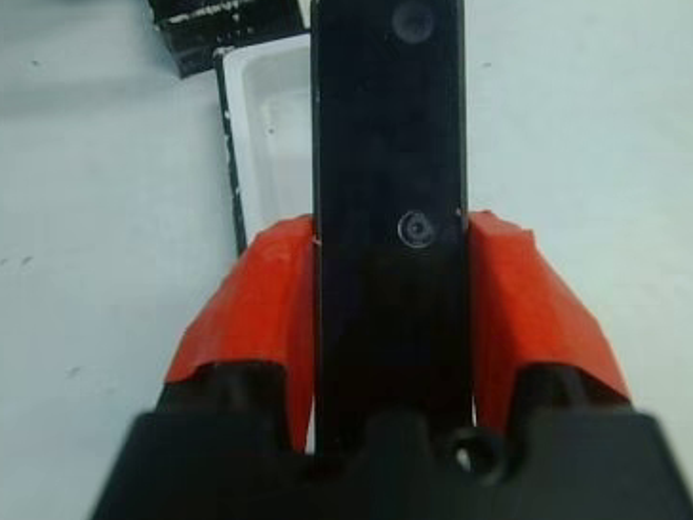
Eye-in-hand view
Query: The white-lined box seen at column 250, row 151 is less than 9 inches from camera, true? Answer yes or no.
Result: yes
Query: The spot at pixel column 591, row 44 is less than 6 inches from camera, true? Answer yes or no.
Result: no
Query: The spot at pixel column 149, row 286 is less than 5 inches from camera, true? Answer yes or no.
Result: no
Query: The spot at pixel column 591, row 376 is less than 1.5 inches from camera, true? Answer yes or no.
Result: no
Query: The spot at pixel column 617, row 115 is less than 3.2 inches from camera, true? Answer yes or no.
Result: no
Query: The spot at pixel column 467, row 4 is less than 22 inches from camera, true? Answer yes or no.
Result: yes
